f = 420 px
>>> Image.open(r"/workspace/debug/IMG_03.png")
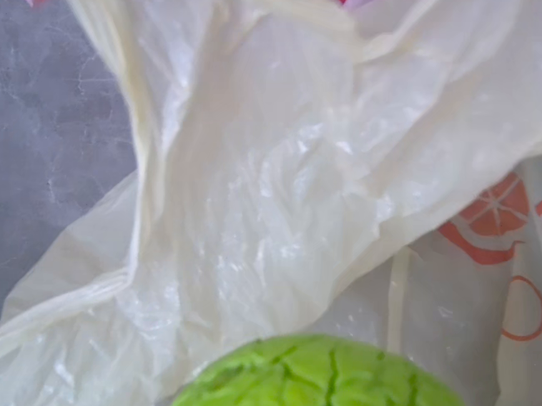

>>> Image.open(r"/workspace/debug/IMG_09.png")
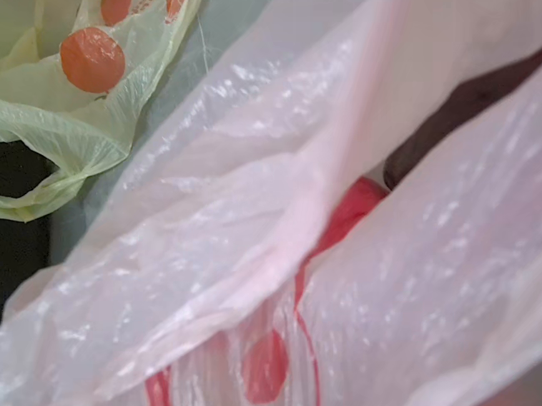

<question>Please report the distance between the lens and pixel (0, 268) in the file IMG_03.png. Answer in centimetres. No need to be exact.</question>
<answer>28 centimeters</answer>
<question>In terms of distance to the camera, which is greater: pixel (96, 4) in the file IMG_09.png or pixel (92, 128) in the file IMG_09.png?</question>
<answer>pixel (96, 4) in the file IMG_09.png</answer>
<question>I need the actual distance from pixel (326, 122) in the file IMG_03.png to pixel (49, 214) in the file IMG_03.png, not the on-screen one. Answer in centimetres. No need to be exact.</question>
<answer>26 centimeters</answer>
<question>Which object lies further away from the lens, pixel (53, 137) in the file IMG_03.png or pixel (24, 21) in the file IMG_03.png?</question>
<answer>pixel (24, 21) in the file IMG_03.png</answer>
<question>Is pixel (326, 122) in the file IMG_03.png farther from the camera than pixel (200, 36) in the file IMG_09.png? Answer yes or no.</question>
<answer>no</answer>
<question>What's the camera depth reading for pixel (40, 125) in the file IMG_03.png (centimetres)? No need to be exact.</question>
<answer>32 centimeters</answer>
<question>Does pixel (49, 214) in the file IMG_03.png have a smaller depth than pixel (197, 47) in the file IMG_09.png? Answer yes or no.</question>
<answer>yes</answer>
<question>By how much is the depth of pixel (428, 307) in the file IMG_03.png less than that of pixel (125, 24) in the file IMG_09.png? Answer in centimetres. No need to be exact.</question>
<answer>22 centimeters</answer>
